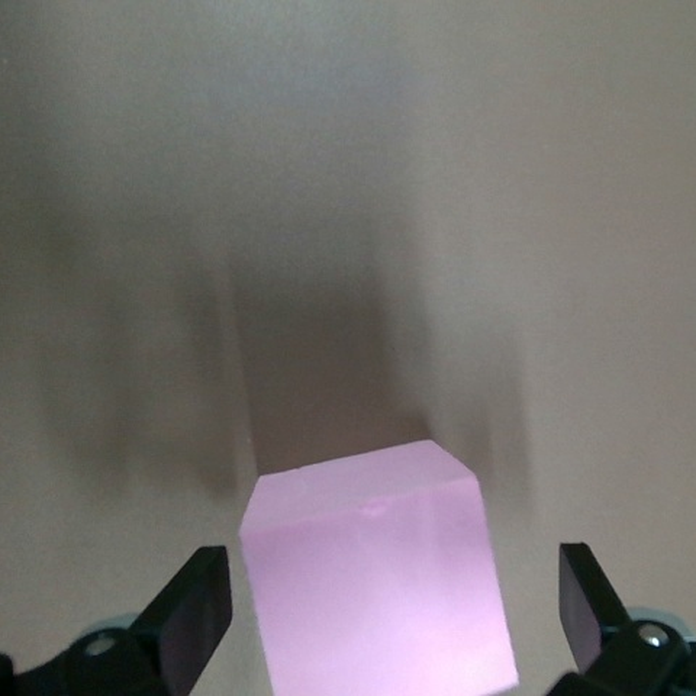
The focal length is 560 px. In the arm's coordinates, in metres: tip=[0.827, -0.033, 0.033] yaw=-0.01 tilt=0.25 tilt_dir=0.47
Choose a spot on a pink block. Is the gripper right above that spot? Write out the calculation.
Pink block: at (377, 580)
Going straight down, the gripper lands at: (395, 554)
Offset right in the picture ≈ -0.008 m
Offset up in the picture ≈ 0.002 m
Picture right, in the arm's axes = (cos(yaw), sin(yaw)) = (cos(-0.01), sin(-0.01)) = (1.000, -0.010)
Picture up, in the arm's axes = (-sin(yaw), cos(yaw)) = (0.010, 1.000)
Move = offset right × picture right + offset up × picture up = -0.008 × (1.000, -0.010) + 0.002 × (0.010, 1.000) = (-0.008, 0.002) m
Target = tip + move = (0.827, -0.033) + (-0.008, 0.002) = (0.819, -0.031) m
Distance to move = √((-0.008)² + 0.002²) = 0.008 m
Lined up (within 0.02 m)? 0.008 < 0.02, so yes
